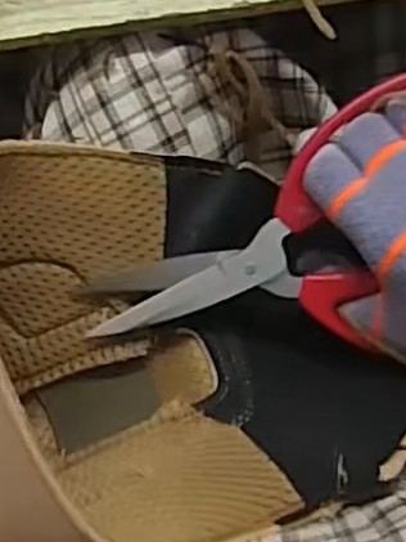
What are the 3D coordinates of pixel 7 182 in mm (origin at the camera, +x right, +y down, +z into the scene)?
(-81, -37, 328)

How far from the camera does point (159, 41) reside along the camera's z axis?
1.211 ft

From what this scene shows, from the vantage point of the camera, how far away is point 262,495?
0.28 metres

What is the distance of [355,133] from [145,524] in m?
0.17

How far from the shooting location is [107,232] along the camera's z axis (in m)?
0.35

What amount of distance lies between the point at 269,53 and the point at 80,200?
11.4cm

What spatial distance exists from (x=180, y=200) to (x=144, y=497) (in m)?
0.13

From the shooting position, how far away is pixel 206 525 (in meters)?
0.27

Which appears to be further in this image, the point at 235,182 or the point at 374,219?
the point at 235,182

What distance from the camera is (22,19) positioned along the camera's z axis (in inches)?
14.02

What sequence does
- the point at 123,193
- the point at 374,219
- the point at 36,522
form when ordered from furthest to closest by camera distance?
1. the point at 123,193
2. the point at 374,219
3. the point at 36,522

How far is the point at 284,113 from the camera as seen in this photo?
1.313 feet

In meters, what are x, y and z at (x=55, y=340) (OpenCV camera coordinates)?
(-0.066, 0.031, 0.358)

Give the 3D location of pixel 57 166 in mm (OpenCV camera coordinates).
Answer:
(-62, -44, 336)

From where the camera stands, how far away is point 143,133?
0.37m

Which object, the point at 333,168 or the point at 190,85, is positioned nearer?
the point at 333,168

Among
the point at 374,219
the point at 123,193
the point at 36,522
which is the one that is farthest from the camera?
the point at 123,193

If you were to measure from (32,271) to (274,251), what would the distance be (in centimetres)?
10.5

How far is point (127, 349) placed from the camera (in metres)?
0.36

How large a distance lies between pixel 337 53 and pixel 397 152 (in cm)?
15.4

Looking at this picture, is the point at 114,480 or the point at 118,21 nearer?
the point at 114,480

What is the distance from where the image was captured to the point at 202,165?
358 millimetres

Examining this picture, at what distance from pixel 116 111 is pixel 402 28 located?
0.16 metres
